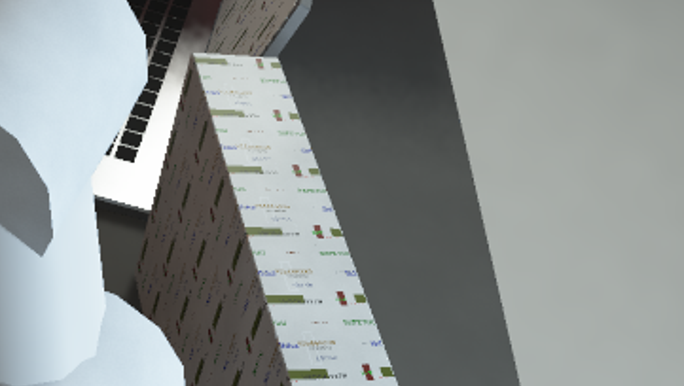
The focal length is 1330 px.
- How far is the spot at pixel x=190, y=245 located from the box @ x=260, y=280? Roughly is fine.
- 135 millimetres
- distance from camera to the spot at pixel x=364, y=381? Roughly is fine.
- 668 millimetres
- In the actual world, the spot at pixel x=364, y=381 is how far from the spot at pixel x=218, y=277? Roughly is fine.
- 137 millimetres
